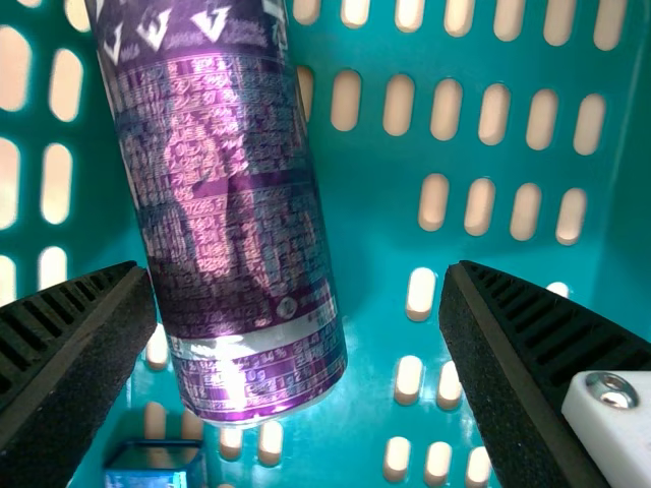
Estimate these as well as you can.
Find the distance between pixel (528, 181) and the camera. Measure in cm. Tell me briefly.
Looks like 15.2 centimeters.
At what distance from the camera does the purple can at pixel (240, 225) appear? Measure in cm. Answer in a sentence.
The camera is 10.2 centimeters from the purple can at pixel (240, 225).
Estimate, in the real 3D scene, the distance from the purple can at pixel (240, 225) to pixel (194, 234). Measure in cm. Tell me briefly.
Around 1.2 centimeters, point to point.
